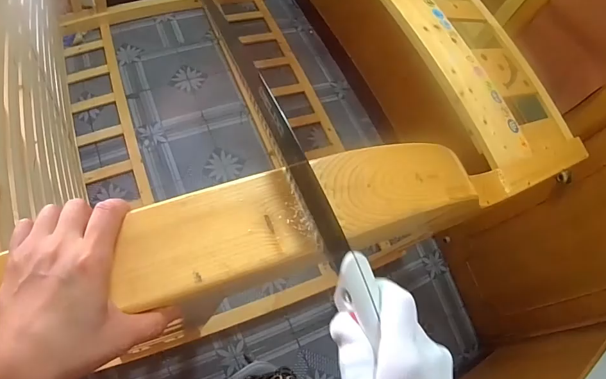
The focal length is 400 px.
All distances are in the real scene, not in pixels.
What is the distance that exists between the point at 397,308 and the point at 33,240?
24.0 cm

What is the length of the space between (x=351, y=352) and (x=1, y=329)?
221mm

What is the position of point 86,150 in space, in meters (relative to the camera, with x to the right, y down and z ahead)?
(-1.117, -0.218, 1.828)

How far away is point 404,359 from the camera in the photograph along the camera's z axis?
0.710ft

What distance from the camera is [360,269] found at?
0.25m

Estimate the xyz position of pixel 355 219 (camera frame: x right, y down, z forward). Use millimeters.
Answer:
(41, 23, 304)

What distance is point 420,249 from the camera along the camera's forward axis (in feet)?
6.83

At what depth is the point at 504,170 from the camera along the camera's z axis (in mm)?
817

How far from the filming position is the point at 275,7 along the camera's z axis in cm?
252.7

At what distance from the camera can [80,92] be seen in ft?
6.33

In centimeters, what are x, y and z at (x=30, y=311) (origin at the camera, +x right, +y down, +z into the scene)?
(-15.6, 6.9, 18.0)

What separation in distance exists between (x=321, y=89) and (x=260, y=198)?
2.15 metres

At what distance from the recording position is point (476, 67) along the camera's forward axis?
93.9 centimetres

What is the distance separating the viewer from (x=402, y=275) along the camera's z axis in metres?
2.00

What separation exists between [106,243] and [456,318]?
6.890ft

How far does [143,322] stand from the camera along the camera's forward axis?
0.23 m
